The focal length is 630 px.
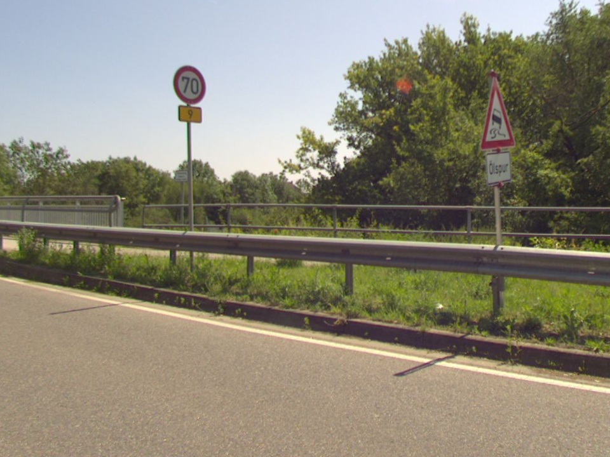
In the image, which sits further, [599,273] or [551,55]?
[551,55]

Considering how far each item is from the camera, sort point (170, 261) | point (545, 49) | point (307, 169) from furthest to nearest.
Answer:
point (307, 169) > point (545, 49) > point (170, 261)

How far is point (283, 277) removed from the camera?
9.36 meters

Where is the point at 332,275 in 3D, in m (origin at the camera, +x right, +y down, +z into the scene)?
(0.42, 0.68, 9.49)

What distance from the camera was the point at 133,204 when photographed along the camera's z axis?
76.6m

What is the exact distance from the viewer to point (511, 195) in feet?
71.1

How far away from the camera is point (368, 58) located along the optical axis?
2887cm

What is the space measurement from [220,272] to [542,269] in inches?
192

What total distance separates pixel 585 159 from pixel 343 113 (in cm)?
1504

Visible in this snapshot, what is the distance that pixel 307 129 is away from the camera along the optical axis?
93.5 ft

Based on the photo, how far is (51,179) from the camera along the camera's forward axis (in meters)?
68.7

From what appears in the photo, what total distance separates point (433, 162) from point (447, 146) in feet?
2.59

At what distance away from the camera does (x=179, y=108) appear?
9746 mm

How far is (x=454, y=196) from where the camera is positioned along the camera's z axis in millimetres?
20616

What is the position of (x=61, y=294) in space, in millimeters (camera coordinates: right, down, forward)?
(-3808, 985, 10430)

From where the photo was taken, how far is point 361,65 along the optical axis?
31.3m

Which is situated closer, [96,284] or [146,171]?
[96,284]

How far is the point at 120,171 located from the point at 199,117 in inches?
2674

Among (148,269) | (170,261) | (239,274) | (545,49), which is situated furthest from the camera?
(545,49)

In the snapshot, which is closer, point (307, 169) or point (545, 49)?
point (545, 49)

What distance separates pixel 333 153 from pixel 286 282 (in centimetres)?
1955

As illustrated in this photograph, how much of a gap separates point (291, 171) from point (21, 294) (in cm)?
1808

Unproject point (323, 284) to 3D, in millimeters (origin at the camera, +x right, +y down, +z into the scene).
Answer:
(262, 734, 8687)
